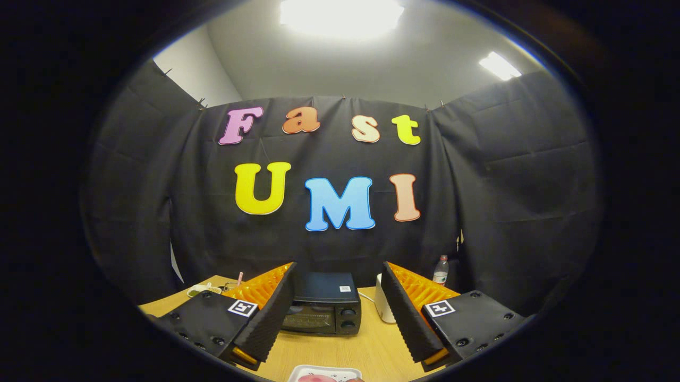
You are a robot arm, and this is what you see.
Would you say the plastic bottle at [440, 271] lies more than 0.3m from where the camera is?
yes
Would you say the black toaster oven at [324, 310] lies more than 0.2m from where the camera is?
yes
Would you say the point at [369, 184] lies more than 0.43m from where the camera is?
yes
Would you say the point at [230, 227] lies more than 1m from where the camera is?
no
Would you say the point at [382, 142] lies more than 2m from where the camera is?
no
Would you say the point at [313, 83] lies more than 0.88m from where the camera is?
yes
